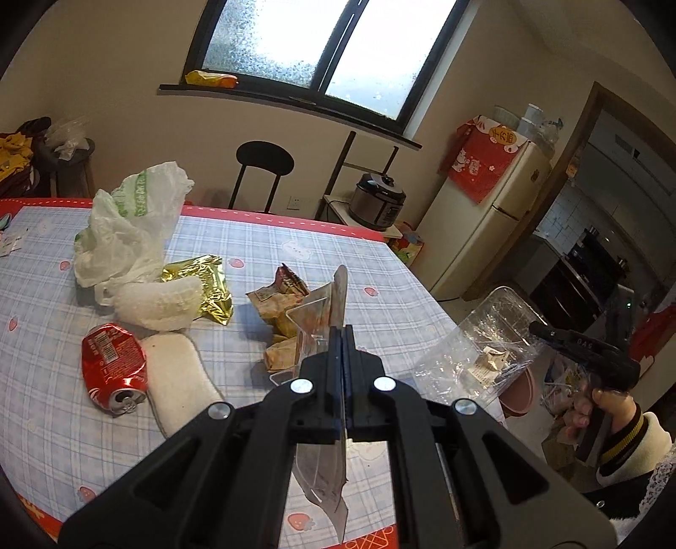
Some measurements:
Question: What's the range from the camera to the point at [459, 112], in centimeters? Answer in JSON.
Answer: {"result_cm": 141}

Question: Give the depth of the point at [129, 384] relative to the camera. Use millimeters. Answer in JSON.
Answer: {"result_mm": 188}

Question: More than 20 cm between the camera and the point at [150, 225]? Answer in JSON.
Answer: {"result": true}

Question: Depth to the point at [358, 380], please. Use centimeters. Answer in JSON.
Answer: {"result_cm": 8}

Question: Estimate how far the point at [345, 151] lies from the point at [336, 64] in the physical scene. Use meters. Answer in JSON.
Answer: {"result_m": 0.53}

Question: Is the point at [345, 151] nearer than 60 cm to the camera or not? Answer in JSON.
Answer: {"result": false}

